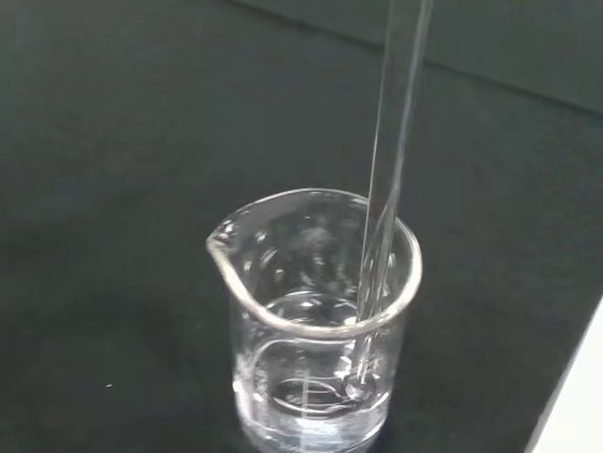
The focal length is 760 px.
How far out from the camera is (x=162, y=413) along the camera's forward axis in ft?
1.080

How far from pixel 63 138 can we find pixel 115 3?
155 millimetres

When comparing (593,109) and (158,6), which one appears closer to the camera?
(593,109)

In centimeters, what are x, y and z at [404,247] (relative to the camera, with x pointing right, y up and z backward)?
(3.6, -0.7, -26.8)

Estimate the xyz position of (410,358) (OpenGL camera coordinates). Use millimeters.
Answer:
(51, -61, -354)

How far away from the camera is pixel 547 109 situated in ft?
1.610

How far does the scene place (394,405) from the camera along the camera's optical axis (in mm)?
336

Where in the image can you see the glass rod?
(393, 153)

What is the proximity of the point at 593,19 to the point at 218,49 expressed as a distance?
0.275 meters

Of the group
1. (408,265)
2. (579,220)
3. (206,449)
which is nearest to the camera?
(408,265)

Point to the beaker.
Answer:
(316, 330)

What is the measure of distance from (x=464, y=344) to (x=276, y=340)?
5.32 inches

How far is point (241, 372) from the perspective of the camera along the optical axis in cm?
29.2

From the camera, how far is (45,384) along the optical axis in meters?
0.337

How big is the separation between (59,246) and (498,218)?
23.4cm

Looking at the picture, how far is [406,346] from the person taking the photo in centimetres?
35.8

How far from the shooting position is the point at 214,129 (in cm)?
46.6

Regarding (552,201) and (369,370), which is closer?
(369,370)

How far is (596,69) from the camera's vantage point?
0.523m
